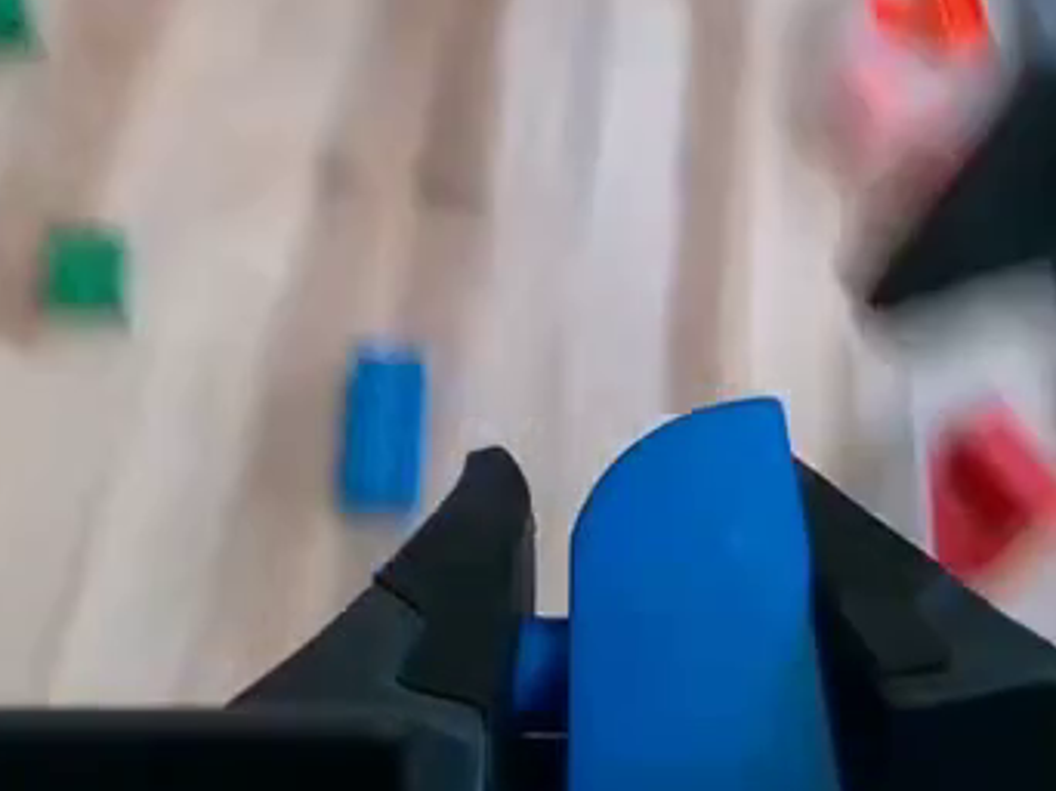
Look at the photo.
the blue block at (381, 468) to the green block at (84, 248) straight line = 0.148 m.
the blue block at (381, 468) real width = 0.032 m.
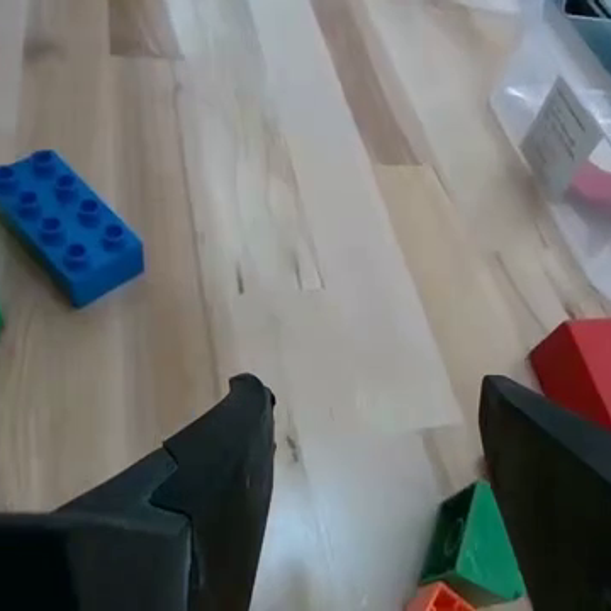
the red block at (594, 381) to the blue block at (48, 206) straight line = 0.228 m.
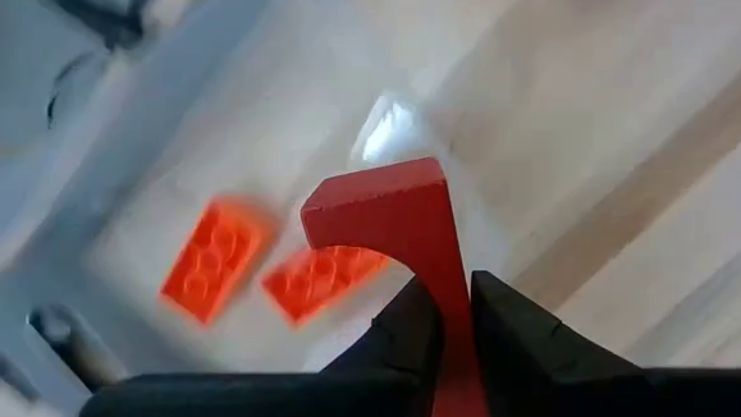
the red block at (378, 209) to the orange block at (233, 234) straight line = 0.154 m.
